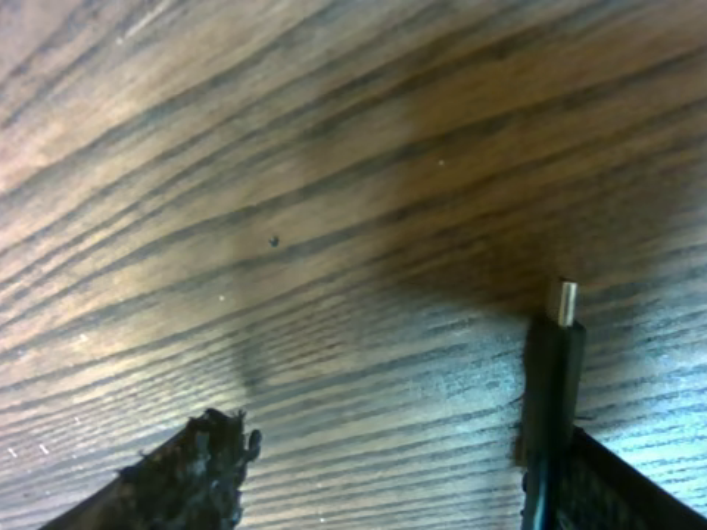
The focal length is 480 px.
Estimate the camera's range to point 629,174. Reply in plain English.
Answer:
I'd say 7.1 cm.
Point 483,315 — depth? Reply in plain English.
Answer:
Point 483,315 sits about 8.7 cm away.
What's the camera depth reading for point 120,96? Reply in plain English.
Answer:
Maybe 9.0 cm.
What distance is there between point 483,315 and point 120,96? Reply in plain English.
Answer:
Roughly 7.8 cm.
